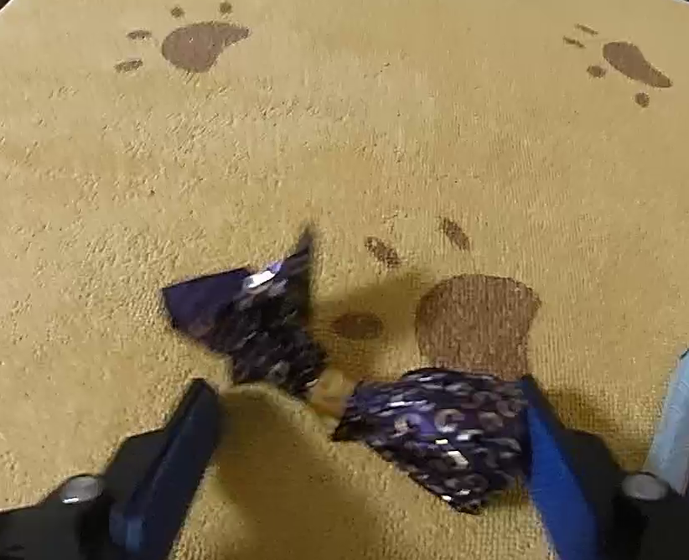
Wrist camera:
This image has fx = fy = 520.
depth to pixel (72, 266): 0.144 metres
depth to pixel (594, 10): 0.258 metres
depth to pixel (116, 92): 0.190 metres
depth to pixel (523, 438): 0.102 metres
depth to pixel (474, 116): 0.190 metres
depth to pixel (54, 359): 0.127 metres
